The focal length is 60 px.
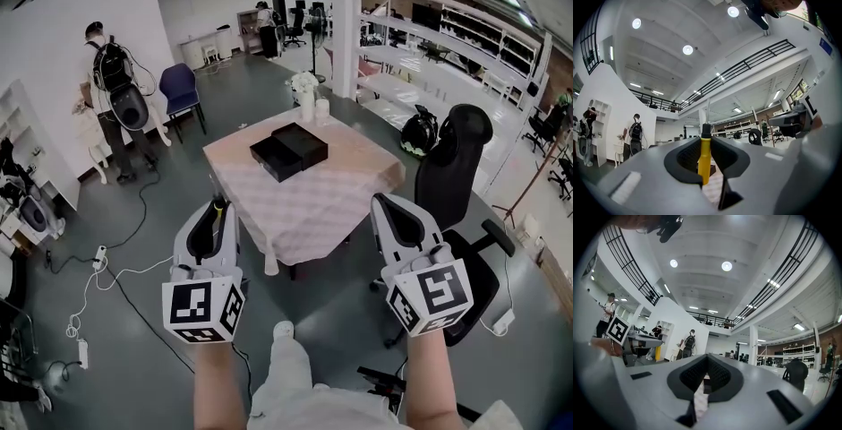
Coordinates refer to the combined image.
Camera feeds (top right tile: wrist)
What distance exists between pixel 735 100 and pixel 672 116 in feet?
13.76

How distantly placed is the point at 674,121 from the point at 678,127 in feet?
2.26

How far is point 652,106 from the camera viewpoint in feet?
11.80

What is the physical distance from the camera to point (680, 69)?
4.67m

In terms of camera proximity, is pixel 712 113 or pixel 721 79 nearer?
pixel 721 79

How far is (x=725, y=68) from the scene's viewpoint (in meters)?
4.90

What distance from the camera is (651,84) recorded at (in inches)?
201.60

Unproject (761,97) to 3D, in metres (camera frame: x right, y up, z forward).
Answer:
(3.535, 0.586, 3.299)

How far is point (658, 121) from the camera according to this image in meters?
4.33

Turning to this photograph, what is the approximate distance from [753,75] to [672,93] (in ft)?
25.52

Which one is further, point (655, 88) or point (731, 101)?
point (655, 88)

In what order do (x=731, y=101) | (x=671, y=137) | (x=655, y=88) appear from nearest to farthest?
(x=731, y=101) → (x=671, y=137) → (x=655, y=88)

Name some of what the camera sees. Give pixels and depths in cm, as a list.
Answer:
- screwdriver [704, 155]: 24.0 cm

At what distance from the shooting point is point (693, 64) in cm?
446.4

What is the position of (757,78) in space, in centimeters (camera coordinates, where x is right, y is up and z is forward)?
(165.1, 91.2, 163.4)

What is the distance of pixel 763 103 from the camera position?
4.17 m

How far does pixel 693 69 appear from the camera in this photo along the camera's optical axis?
189.41 inches

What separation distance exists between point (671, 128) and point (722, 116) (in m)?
4.74
